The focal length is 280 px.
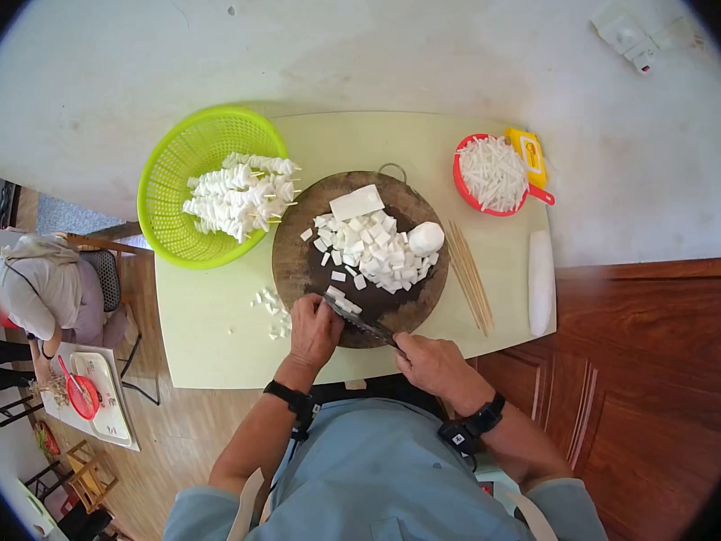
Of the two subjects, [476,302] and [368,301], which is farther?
[476,302]

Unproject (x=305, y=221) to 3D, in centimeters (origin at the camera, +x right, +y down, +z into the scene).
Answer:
(-10.1, -9.0, 49.5)

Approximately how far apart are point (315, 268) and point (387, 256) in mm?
131

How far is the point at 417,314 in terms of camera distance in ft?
1.718

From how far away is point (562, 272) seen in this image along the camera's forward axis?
0.583 m

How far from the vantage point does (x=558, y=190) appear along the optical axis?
561 mm

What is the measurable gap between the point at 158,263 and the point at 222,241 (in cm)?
16.7

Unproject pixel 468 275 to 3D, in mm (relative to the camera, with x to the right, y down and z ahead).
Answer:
(234, 10, 574)

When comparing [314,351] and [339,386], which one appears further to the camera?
[339,386]

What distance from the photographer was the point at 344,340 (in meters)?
0.496

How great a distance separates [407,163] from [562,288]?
0.511 metres

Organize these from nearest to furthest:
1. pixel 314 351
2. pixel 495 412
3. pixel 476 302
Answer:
pixel 495 412 < pixel 314 351 < pixel 476 302

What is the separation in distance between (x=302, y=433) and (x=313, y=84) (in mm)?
631

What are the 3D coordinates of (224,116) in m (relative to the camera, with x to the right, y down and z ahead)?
(-0.268, -0.303, 0.439)

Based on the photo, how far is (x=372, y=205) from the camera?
49.1 centimetres

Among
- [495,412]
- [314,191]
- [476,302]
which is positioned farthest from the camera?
[476,302]

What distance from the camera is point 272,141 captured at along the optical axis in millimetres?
444

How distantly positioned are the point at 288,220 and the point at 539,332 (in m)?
0.613

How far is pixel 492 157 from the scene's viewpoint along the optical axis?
46.7 centimetres

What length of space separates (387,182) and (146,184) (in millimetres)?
489

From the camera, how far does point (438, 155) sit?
57.1cm

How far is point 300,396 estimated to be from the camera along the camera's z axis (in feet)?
1.301

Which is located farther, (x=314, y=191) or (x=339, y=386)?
(x=339, y=386)
